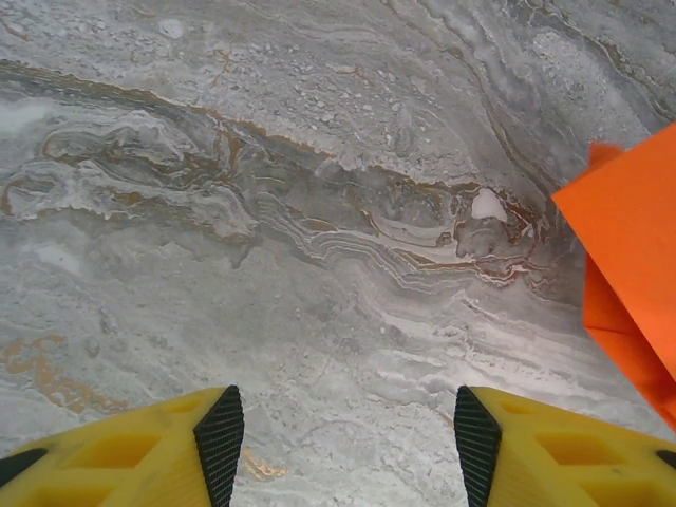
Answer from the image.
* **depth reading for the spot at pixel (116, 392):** 161 mm
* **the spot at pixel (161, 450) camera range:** 64 mm
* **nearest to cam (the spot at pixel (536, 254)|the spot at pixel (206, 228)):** the spot at pixel (206, 228)
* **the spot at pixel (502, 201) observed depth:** 226 mm
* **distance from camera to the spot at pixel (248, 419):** 172 mm
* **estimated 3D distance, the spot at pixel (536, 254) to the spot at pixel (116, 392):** 212 mm
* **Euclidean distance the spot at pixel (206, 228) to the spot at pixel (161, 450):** 128 mm
